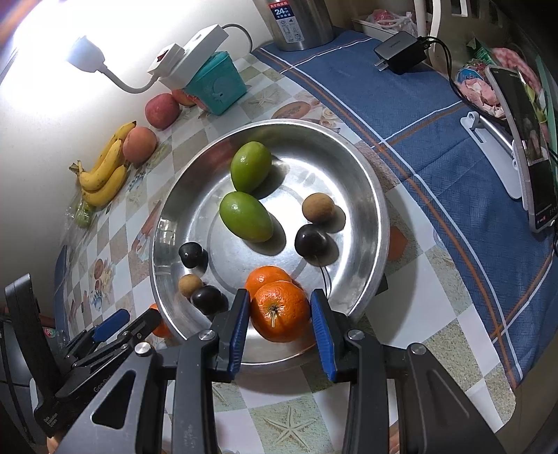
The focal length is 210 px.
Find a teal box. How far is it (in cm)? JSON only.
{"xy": [218, 84], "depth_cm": 24.1}
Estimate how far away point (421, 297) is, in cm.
13.5
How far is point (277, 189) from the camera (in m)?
0.21
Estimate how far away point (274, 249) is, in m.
0.19
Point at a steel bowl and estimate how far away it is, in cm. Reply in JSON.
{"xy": [313, 158], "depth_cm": 19.4}
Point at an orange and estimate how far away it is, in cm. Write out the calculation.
Pixel: (279, 308)
Opposite edges: (280, 280), (280, 342)
Size in pixels = 342 - 280 = 62 px
Actual size ~ 3.6 cm
Depth = focal length * actual size / size in pixels = 210 * 3.6 / 62 = 12.2 cm
